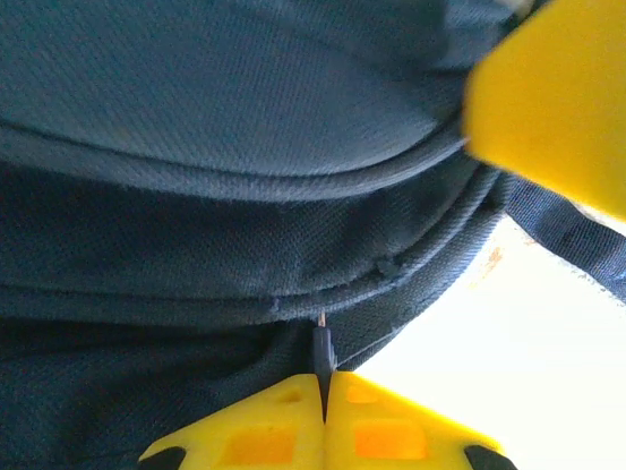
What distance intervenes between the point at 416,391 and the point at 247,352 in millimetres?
101

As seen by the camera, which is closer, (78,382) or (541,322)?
(78,382)

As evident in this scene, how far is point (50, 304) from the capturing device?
0.254 ft

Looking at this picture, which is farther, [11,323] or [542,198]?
[542,198]

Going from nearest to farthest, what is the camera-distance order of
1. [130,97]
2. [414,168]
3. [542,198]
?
[130,97]
[414,168]
[542,198]

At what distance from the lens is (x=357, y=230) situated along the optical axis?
10.1 centimetres

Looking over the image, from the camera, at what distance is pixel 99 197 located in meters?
0.082

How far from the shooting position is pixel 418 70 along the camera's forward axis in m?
0.104

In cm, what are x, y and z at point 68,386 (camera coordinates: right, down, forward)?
(-4.7, 2.9, 8.4)

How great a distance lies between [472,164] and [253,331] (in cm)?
6.8

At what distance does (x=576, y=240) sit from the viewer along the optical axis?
0.151 meters

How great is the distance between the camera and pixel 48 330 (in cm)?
8.4

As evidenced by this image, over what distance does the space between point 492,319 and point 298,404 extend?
133 millimetres

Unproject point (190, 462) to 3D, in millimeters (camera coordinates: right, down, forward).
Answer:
(-17, 31, 60)

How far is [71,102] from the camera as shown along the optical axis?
6.7 cm

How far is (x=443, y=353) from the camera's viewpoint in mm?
177

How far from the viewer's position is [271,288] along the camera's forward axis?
91 mm

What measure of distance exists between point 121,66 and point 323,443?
0.215ft

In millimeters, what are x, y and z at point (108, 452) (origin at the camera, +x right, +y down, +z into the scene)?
(-39, 41, 83)

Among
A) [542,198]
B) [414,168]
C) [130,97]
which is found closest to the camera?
[130,97]

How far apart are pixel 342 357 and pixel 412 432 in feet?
0.122

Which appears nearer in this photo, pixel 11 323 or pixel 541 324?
pixel 11 323
